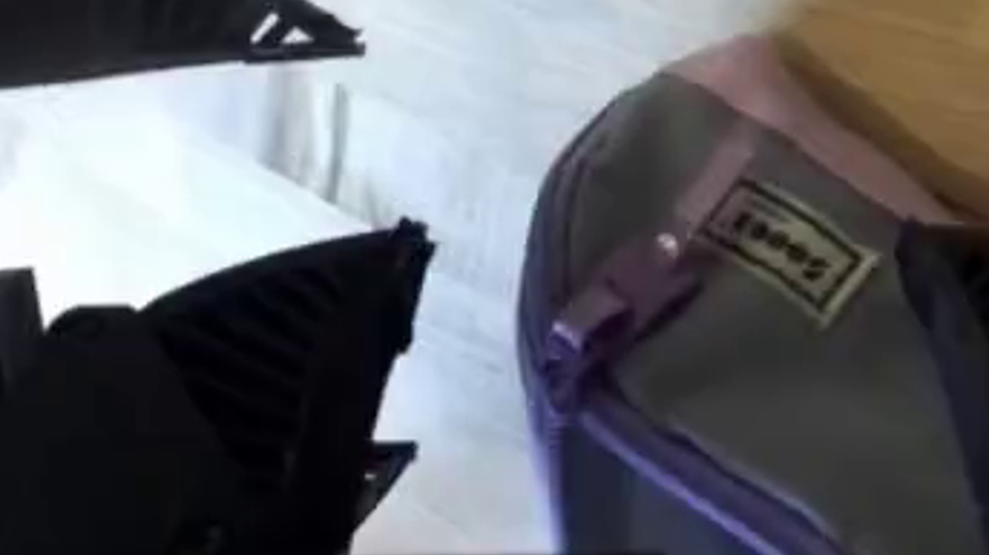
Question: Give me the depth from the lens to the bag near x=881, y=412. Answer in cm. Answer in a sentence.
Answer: Measured from the camera, the bag near x=881, y=412 is 20.6 cm away.

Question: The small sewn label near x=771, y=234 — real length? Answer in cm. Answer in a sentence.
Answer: The estimate for the length of the small sewn label near x=771, y=234 is 3.4 cm.

